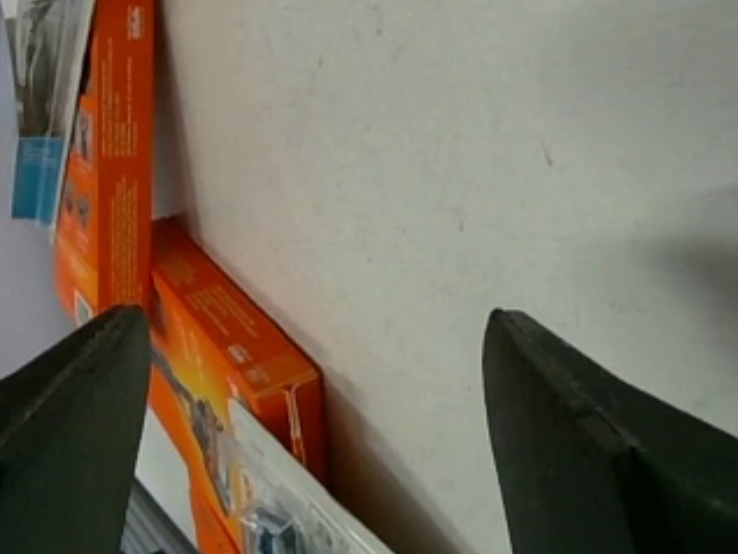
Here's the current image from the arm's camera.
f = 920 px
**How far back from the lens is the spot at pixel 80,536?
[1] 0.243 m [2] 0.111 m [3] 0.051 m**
2

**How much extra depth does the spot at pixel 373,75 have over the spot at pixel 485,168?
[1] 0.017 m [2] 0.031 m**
2

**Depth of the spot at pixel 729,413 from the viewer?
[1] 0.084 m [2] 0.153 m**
2

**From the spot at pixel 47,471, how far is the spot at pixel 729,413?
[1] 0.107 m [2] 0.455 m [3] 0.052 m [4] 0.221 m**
1

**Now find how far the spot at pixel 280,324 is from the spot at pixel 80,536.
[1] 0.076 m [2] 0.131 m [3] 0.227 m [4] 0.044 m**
3

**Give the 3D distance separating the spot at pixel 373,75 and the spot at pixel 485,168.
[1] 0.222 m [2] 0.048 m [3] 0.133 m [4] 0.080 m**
2

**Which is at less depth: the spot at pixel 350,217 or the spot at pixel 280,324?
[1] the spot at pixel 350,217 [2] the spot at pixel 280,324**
1

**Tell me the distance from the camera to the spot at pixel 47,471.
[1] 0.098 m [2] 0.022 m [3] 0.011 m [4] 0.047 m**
1

